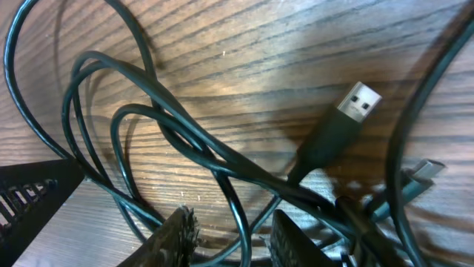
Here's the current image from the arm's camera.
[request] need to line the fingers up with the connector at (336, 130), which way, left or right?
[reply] Should be right.
